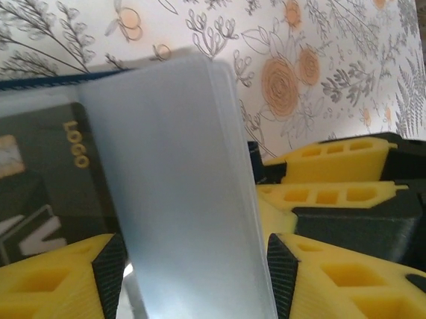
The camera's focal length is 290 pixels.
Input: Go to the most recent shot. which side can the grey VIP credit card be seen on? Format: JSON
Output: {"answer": "left"}
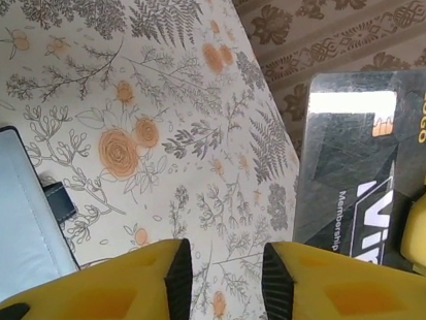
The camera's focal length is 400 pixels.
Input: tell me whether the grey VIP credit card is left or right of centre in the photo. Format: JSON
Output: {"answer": "right"}
